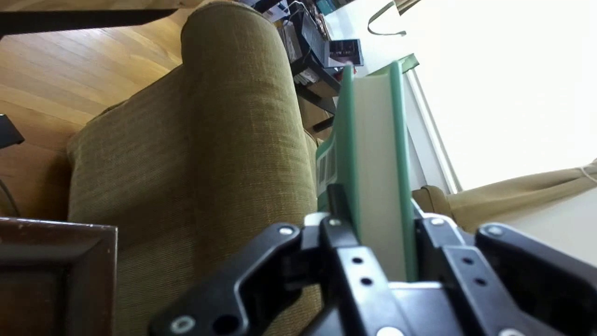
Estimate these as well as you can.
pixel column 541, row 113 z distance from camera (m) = 2.3
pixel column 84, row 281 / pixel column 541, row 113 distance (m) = 2.7
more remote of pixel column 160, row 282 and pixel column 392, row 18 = pixel column 392, row 18
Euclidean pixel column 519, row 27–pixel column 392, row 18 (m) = 0.9
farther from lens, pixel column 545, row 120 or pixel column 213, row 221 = pixel column 545, row 120
